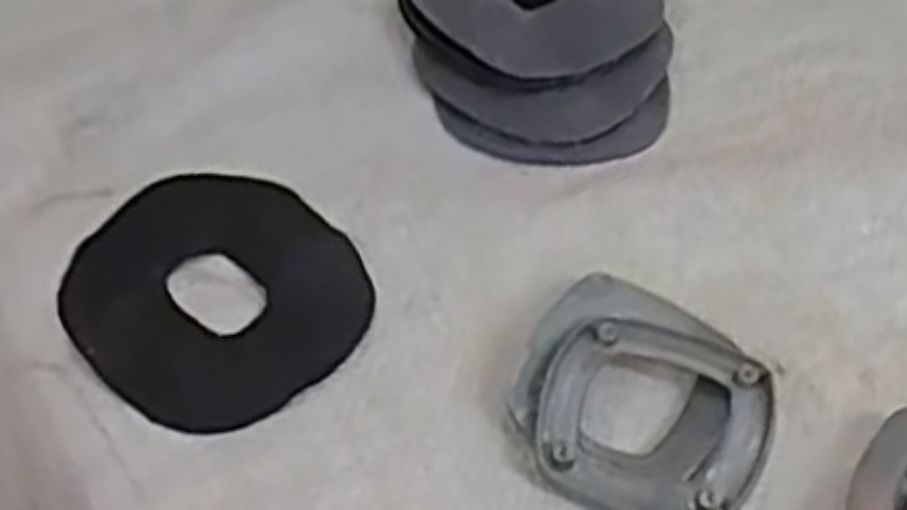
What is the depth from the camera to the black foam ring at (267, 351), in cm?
35.3
